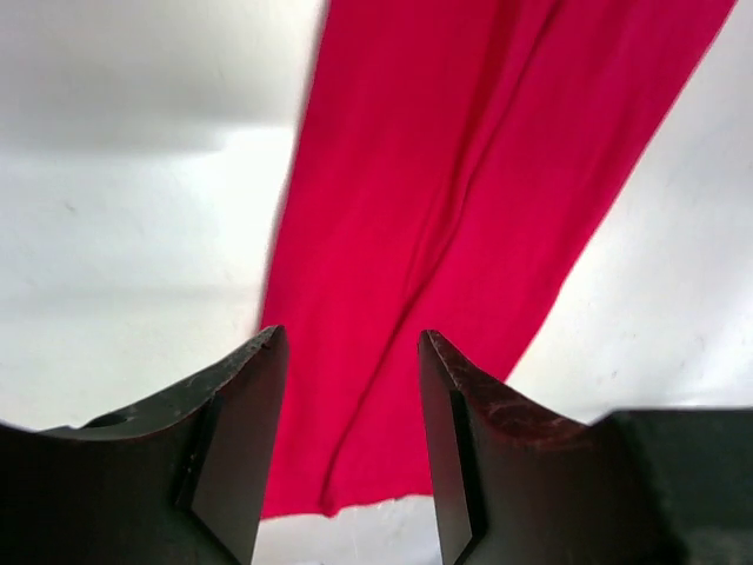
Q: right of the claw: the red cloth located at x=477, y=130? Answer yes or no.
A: yes
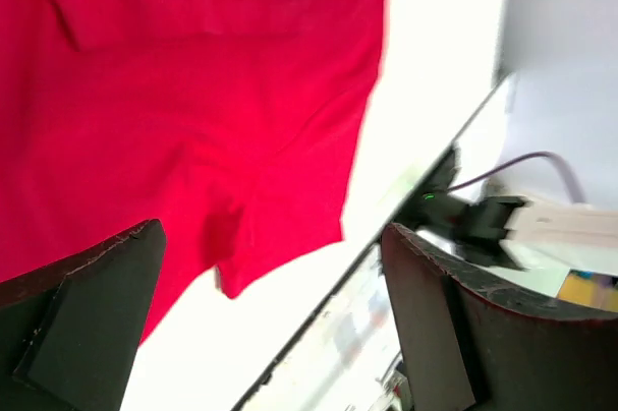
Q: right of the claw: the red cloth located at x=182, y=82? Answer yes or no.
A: no
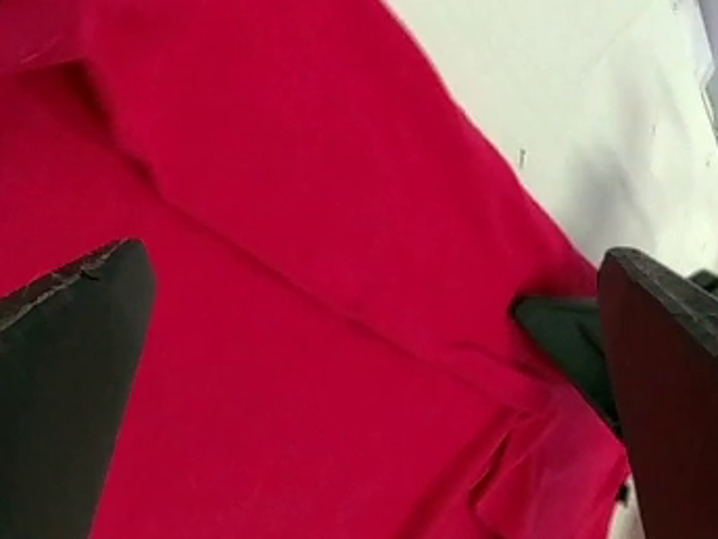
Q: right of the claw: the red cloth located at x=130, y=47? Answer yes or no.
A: no
